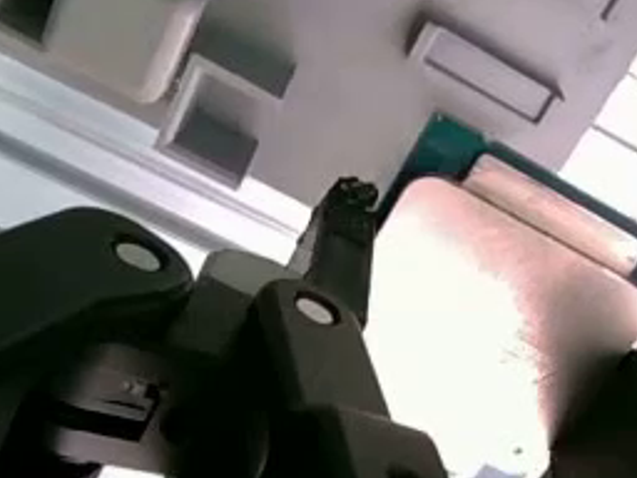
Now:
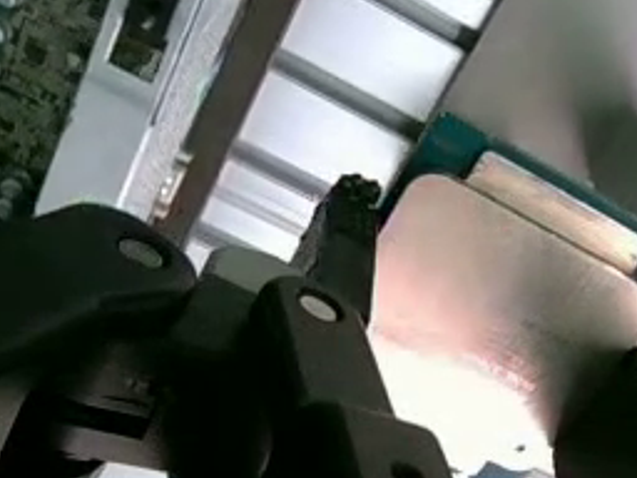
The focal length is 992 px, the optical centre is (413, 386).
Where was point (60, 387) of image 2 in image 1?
on the gripper
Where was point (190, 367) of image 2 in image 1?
on the gripper
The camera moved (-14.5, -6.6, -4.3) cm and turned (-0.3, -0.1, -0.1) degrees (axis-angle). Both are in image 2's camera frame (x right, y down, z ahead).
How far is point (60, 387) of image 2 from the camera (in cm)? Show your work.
In image 1: it moves with the camera, so can't triangulate
Depth ≈ 10.0 cm
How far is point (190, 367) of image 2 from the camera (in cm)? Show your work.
In image 1: it moves with the camera, so can't triangulate
Depth ≈ 10.3 cm
